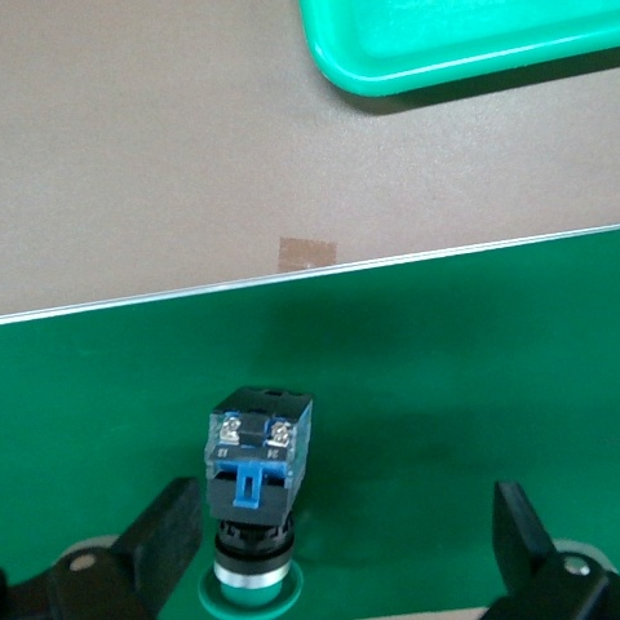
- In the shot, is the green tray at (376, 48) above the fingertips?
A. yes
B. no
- A
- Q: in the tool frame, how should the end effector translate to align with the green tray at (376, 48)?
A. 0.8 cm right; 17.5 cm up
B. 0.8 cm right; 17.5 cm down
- A
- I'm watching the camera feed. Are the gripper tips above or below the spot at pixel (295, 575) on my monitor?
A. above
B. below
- A
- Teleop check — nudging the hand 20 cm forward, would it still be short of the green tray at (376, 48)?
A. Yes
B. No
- B
